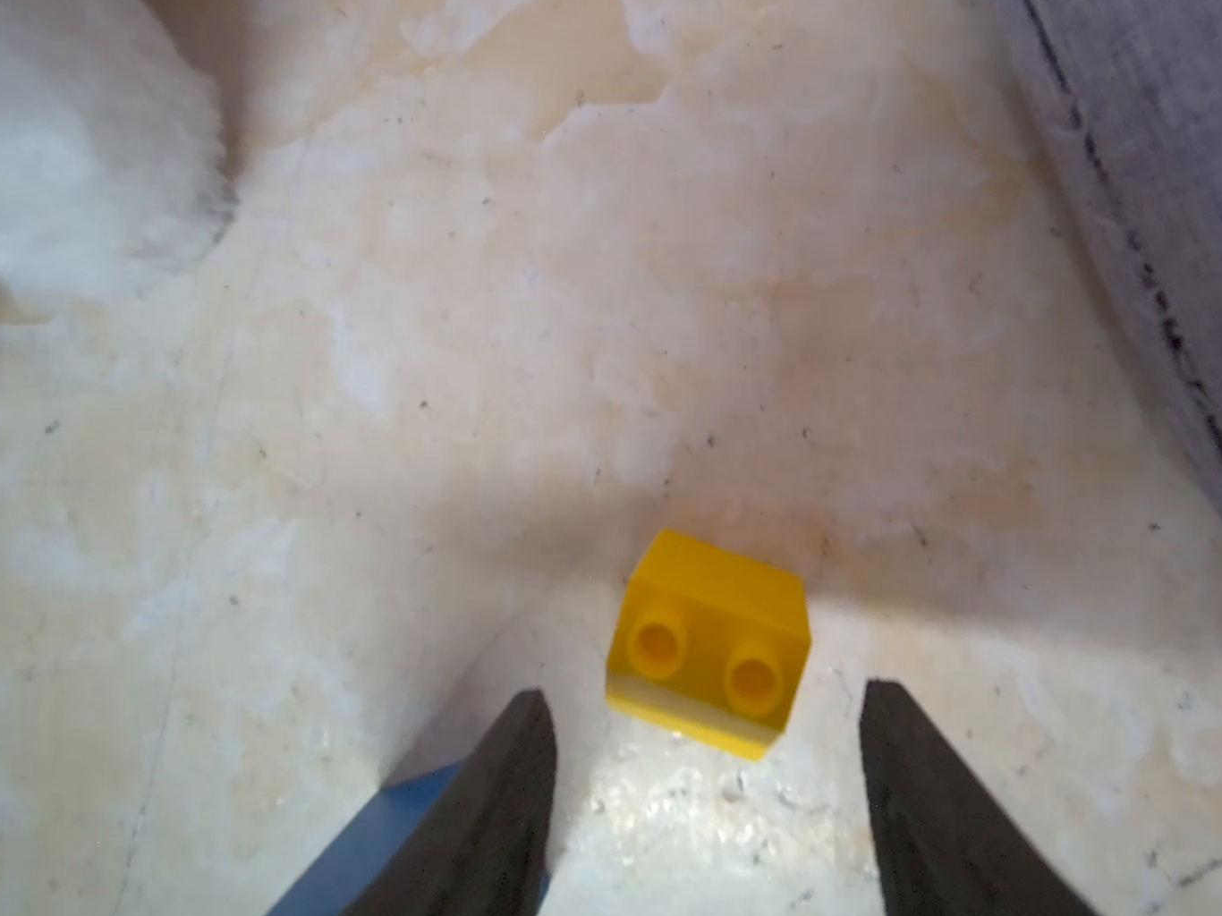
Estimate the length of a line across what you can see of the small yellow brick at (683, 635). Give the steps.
True size ≈ 3.2 cm
Opposite edges: (620, 613), (801, 677)
Size in the image = √((801 - 620)² + (677 - 613)²) = 192 px
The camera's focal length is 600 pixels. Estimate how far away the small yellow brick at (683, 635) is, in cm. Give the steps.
Depth = focal length × true size / size in the image = 600 × 3.2 / 192 = 10.0 cm
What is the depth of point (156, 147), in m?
0.115
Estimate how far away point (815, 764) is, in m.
0.129
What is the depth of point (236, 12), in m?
0.136
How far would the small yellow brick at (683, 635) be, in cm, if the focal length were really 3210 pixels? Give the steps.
Depth = focal length × true size / size in the image = 3210 × 3.2 / 192 = 53.5 cm
